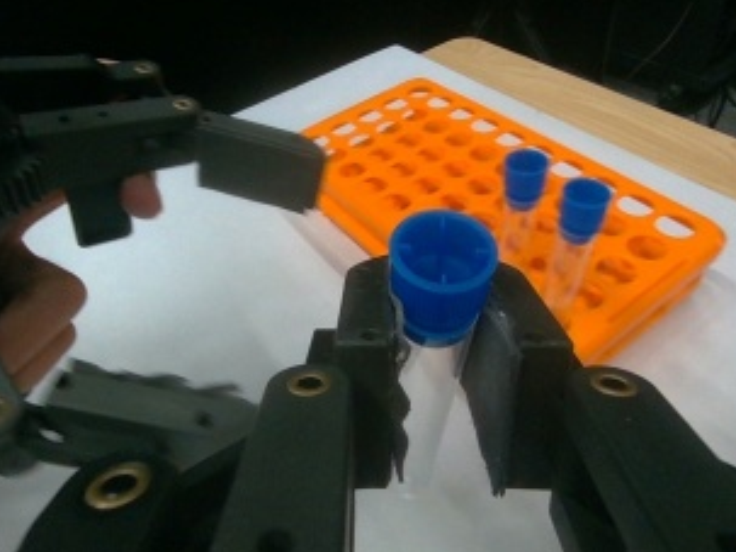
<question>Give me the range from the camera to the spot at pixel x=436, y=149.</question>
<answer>331 mm</answer>
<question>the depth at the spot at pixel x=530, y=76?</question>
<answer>512 mm</answer>
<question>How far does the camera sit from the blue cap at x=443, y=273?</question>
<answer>73 mm</answer>
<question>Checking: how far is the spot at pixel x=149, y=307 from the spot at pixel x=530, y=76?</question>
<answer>408 mm</answer>
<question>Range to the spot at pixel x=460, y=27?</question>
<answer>1495 mm</answer>
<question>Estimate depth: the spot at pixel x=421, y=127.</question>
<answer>349 mm</answer>
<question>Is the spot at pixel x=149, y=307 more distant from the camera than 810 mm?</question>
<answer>no</answer>
